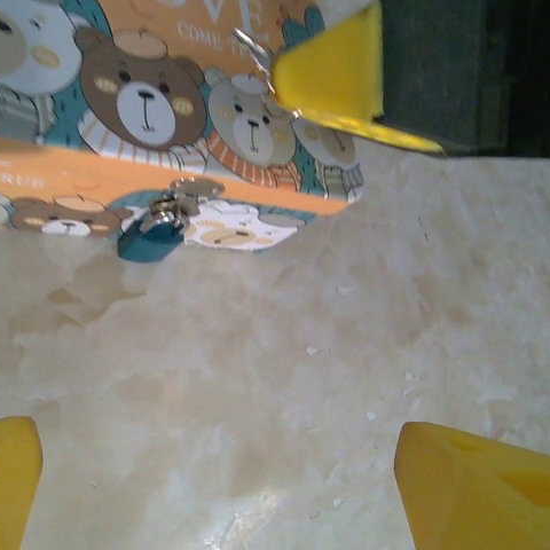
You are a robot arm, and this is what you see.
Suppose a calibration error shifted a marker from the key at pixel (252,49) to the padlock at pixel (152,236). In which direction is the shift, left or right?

left

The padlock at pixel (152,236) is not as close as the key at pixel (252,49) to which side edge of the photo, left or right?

right

